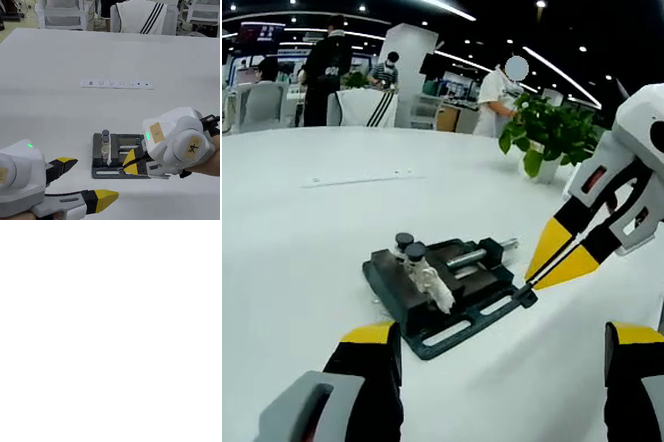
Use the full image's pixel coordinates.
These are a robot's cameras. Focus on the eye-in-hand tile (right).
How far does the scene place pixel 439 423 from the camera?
0.132 m

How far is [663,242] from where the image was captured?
1.824ft

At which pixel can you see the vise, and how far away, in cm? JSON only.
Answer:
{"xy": [464, 297], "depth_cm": 22.8}

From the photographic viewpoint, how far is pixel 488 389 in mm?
163

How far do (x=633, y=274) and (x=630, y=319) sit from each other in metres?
0.157

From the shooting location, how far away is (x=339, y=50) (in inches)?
67.61

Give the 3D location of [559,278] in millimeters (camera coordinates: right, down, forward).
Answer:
(76, 39, 143)

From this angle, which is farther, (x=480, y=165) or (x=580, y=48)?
(x=580, y=48)

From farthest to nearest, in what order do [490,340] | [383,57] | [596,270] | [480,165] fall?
1. [383,57]
2. [480,165]
3. [596,270]
4. [490,340]

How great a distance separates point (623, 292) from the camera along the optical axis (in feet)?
0.987

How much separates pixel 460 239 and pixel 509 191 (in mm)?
310

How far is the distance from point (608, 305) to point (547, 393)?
7.56 inches

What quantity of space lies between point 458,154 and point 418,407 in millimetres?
822

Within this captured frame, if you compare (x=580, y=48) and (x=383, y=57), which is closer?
(x=580, y=48)

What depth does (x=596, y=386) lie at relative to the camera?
0.158m

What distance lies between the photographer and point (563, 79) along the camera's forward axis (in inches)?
179.63

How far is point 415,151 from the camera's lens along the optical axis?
2.554ft

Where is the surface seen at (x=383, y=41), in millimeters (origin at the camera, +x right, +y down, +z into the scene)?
(-1559, -3836, 4070)
